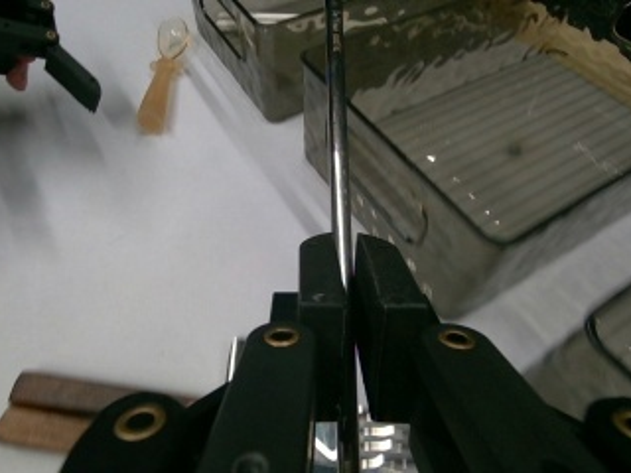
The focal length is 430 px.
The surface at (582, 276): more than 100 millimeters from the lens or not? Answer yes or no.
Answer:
yes
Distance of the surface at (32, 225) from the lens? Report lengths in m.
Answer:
about 0.259 meters
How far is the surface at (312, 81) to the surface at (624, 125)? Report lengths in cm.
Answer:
about 23.9 centimeters
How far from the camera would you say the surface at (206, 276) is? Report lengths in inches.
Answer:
about 9.4 inches
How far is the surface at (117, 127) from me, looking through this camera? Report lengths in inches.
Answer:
about 12.2 inches
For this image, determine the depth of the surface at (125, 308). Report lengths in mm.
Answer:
about 227 millimeters
